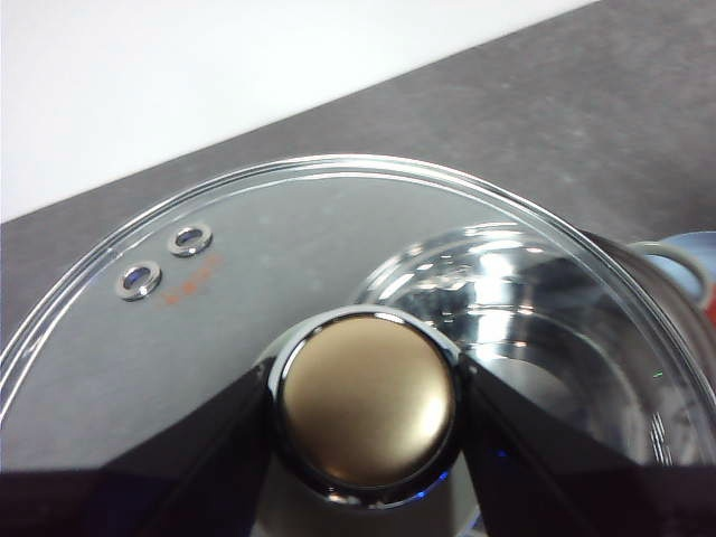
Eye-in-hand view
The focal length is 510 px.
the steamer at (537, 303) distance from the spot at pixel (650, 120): 60.2 centimeters
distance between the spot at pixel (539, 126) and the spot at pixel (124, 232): 62.2 centimeters
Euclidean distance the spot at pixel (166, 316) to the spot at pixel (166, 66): 59.9 centimeters
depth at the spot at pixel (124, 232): 18.5 centimeters
